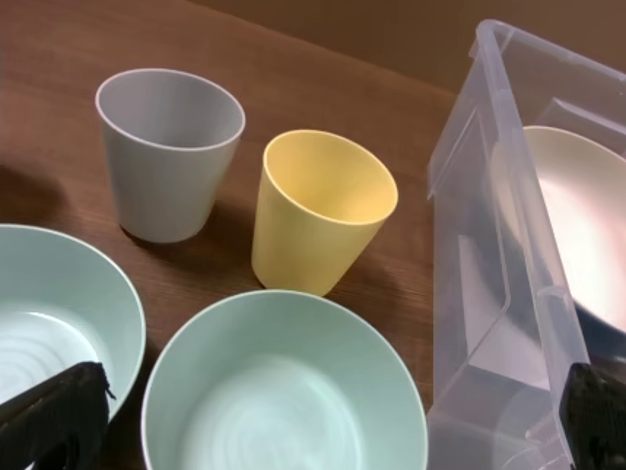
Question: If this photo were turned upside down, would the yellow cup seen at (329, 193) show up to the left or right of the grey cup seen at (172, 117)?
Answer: left

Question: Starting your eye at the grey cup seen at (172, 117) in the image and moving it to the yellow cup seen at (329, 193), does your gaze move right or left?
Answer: right

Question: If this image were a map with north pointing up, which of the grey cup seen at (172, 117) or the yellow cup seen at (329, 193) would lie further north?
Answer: the grey cup

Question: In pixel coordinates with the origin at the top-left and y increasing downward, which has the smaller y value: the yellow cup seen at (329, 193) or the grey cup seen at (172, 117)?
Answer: the grey cup

